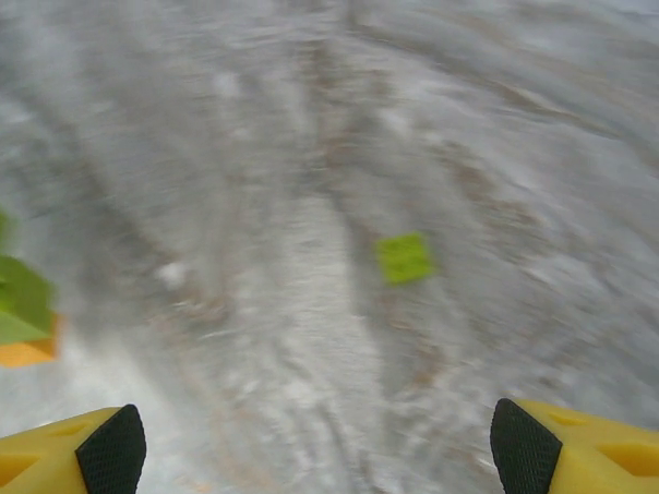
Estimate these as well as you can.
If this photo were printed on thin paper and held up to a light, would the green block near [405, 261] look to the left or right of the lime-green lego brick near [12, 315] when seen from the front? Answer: Right
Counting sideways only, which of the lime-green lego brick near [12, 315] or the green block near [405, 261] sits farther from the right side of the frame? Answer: The lime-green lego brick
